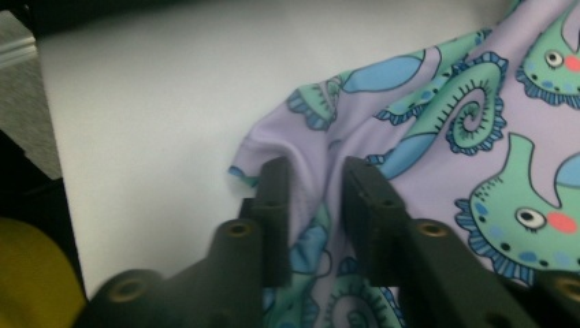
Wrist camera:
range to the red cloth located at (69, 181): can't see any red cloth
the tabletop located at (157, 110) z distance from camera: 5 inches
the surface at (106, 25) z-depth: 6 inches
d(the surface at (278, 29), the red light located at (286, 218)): can't see any red light
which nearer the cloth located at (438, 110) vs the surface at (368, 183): the surface at (368, 183)
